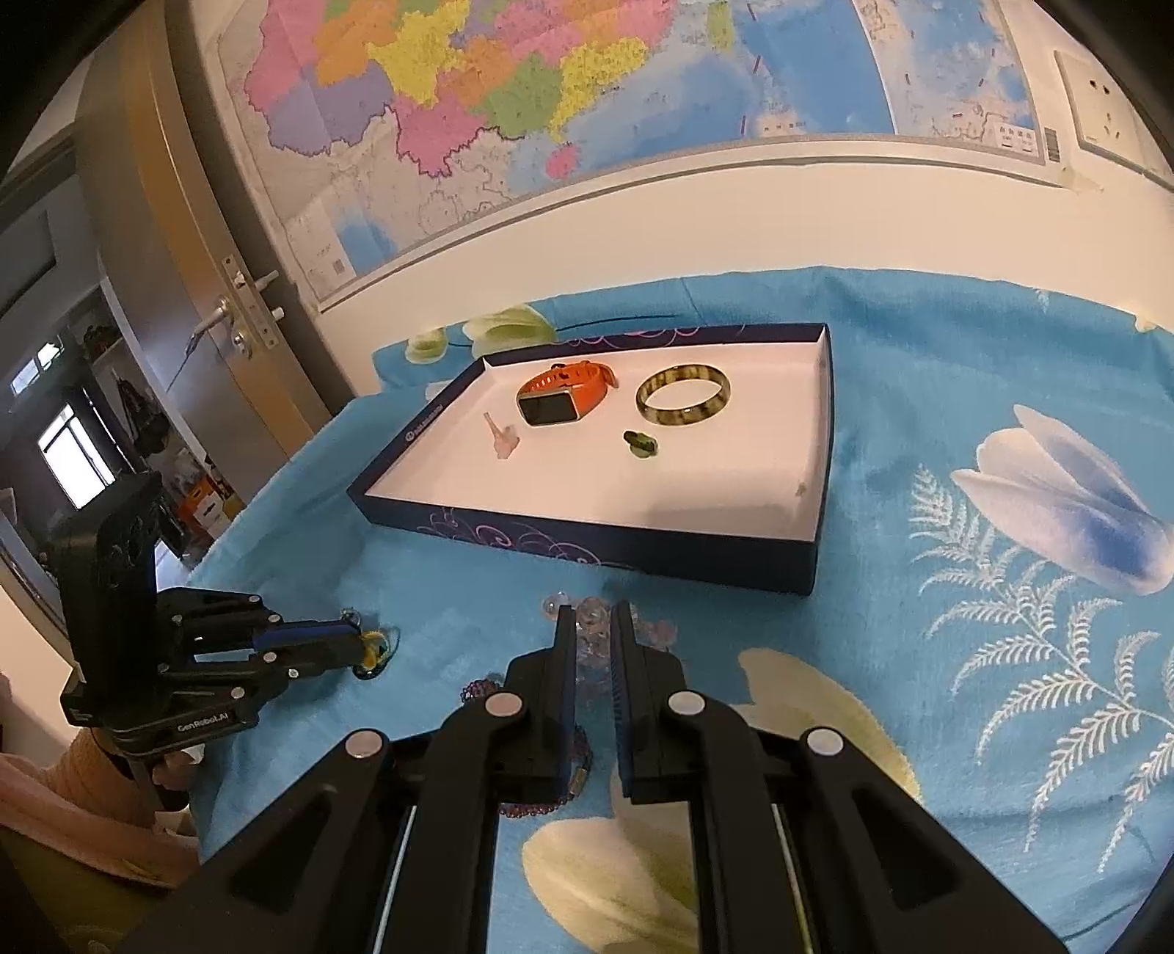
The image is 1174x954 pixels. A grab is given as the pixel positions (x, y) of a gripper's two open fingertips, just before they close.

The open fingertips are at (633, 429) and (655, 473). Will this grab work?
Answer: Yes

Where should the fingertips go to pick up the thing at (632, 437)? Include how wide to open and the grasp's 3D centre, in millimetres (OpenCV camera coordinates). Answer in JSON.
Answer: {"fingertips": [[633, 466], [652, 432]], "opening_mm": 31, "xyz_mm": [30, -34, 254]}

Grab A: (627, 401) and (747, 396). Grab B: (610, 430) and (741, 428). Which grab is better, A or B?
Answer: A

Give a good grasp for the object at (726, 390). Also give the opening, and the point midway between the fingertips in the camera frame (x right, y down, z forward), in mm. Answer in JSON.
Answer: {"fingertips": [[622, 411], [745, 384]], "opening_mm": 83, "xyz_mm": [61, -71, 281]}

